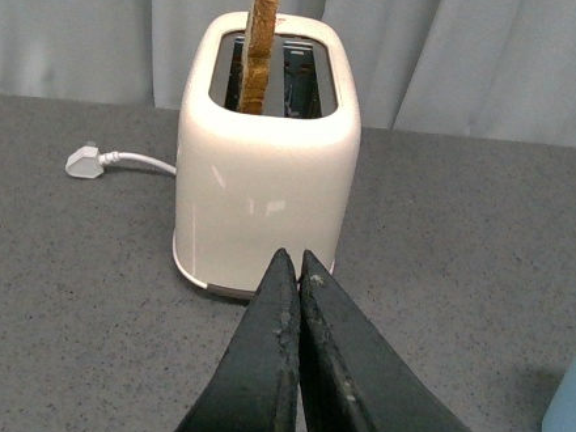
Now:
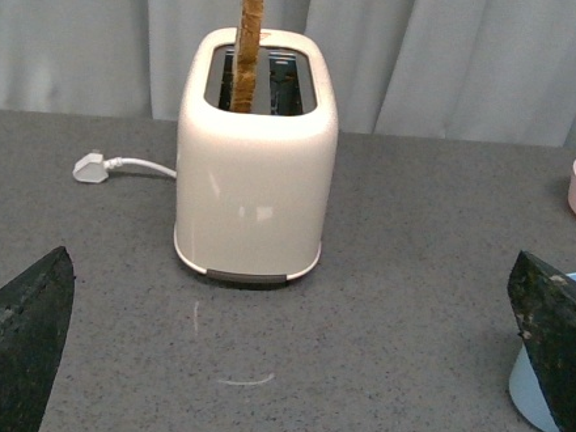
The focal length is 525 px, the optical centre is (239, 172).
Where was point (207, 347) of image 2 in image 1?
[206, 374]
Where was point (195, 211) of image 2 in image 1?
[196, 221]
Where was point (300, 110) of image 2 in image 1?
[318, 110]
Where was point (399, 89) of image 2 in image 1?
[423, 83]
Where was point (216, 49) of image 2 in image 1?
[224, 35]
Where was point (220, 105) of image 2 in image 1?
[227, 102]
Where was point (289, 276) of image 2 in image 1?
hidden
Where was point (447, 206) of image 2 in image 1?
[472, 213]
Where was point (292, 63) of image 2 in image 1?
[309, 53]
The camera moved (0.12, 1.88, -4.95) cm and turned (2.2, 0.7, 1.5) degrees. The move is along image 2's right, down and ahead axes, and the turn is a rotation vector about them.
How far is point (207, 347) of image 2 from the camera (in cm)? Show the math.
Same point in image 1: (206, 374)
Lens distortion: small
Corrected for the turn = (206, 374) rotated by (-2.2, -0.7, -1.5) degrees = (205, 399)
Disparity in y = 399 - 347 = 52 px
Pixels from centre = 399 - 172 = 227 px
Depth = (focal length · move down - pixels from centre · move ahead) / disparity = (525 · 1.88 - 227 · (-4.95)) / 52 = (987 - (-1123.65)) / 52 = 2110.65 / 52 = 40.6 cm
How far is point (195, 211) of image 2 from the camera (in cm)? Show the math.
Same point in image 1: (196, 221)
Lens distortion: small
Corrected for the turn = (196, 221) rotated by (-2.2, -0.7, -1.5) degrees = (191, 243)
Disparity in y = 243 - 211 = 32 px
Pixels from centre = 243 - 172 = 71 px
Depth = (focal length · move down - pixels from centre · move ahead) / disparity = (525 · 1.88 - 71 · (-4.95)) / 32 = (987 - (-351.45)) / 32 = 1338.45 / 32 = 41.8 cm
